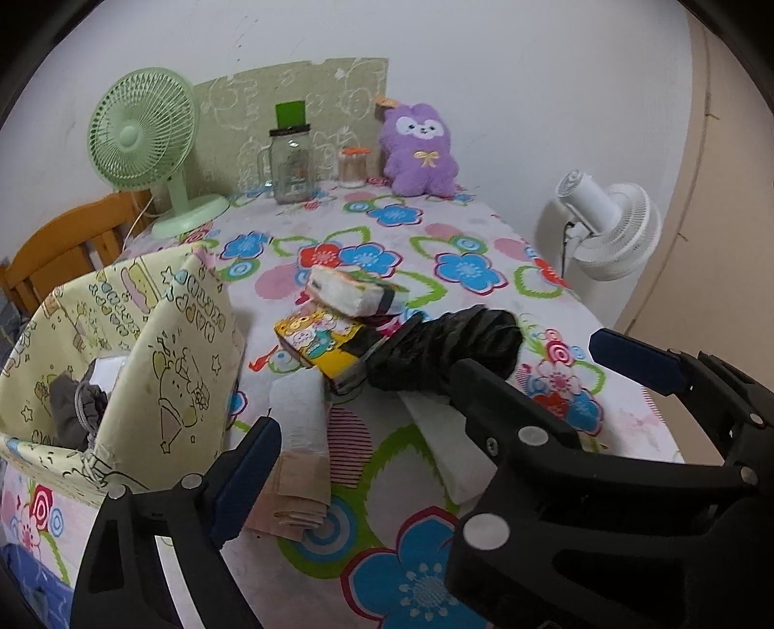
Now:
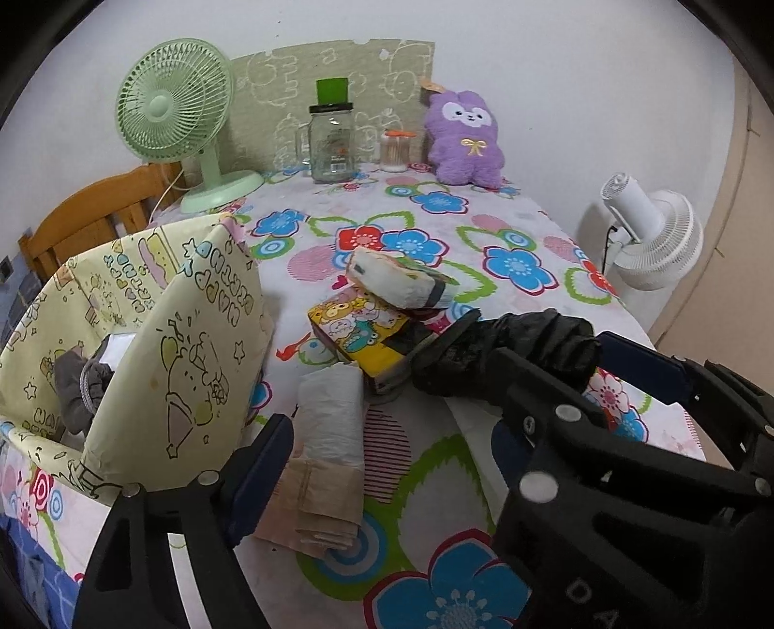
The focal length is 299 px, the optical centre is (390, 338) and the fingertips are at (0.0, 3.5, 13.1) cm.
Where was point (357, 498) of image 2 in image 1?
[324, 482]
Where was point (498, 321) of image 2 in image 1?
[437, 320]
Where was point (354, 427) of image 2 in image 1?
[319, 421]
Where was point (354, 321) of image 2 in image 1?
[315, 331]
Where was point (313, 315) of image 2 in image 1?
[279, 329]
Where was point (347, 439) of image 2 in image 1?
[312, 432]
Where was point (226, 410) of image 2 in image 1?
[208, 415]
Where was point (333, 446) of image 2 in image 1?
[301, 438]
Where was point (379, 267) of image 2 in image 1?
[333, 282]
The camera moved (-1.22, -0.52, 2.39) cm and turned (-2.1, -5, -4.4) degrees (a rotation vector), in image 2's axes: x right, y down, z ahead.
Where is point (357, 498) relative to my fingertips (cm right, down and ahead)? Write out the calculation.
In image 1: (324, 482)
Lens distortion: significant, but it mostly cancels in the depth
Corrected for the turn = (324, 482) rotated by (2.1, 5, 4.4) degrees = (342, 462)
Parallax in y = 462 − 498 = -36 px
Pixels from centre = 462 − 338 = 124 px
Depth = (focal length × move down − pixels from centre × move ahead) ÷ parallax = (299 × (-0.52) − 124 × 2.39) ÷ (-36) = (-155.48 − 296.36) ÷ (-36) = -451.84 ÷ (-36) = 12.6 cm
Right of the camera ≈ -1.6 cm
Down from the camera ≈ 7.6 cm
Offset = (right, down, depth) − fingertips = (-1.6, 7.6, 12.6) − (0.0, 3.5, 13.1) = (-1.6, 4.1, -0.5) cm
Between the fingers? no
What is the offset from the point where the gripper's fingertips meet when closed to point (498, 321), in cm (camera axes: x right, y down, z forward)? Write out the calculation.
In image 1: (437, 320)
Lens distortion: too large to triangulate
Depth by eye ≈ 14.5 cm
Right of the camera ≈ 5.5 cm
Down from the camera ≈ -0.9 cm
Offset = (right, down, depth) − fingertips = (5.5, -0.9, 14.5) − (0.0, 3.5, 13.1) = (5.5, -4.4, 1.4) cm
Between the fingers? no
